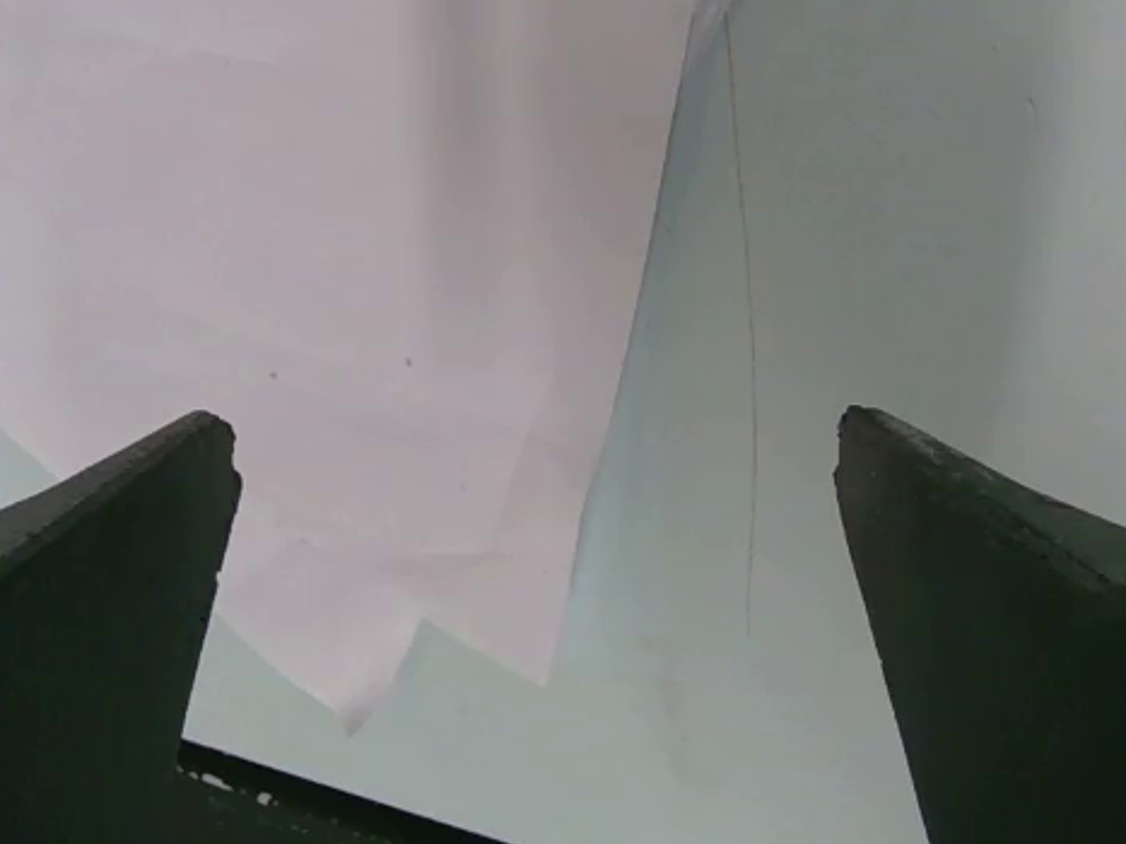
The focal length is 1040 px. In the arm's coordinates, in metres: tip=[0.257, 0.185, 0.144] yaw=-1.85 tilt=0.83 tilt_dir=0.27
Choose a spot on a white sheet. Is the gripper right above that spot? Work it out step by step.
White sheet: at (305, 90)
Where the gripper would land: (787, 294)
Error right in the picture: about -0.146 m
Error up in the picture: about 0.050 m
Picture right, in the arm's axes = (cos(yaw), sin(yaw)) = (cos(-1.85), sin(-1.85)) = (-0.276, -0.961)
Picture up, in the arm's axes = (-sin(yaw), cos(yaw)) = (0.961, -0.276)
Move = error right * picture right + error up * picture up = -0.146 * (-0.276, -0.961) + 0.050 * (0.961, -0.276) = (0.088, 0.127) m
Goal = tip + move = (0.257, 0.185) + (0.088, 0.127) = (0.345, 0.312) m
Distance to move = sqrt(0.088^2 + 0.127^2) = 0.155 m
Lined up (within 0.02 m)? 0.155 >= 0.02, so no
